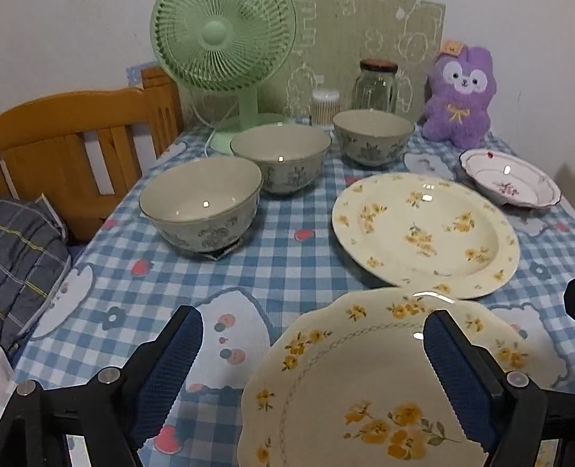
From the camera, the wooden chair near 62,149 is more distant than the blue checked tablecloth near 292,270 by 37.8 centimeters.
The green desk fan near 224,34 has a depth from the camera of 36.2 centimeters.
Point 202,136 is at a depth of 59.9 centimeters.
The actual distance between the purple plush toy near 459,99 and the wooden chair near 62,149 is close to 94.4 centimeters.
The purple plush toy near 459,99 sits 49.6 centimeters from the camera.
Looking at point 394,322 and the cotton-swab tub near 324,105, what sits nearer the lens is point 394,322.
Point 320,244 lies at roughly 33.9 centimeters from the camera.
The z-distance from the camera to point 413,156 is 50.2 centimeters.
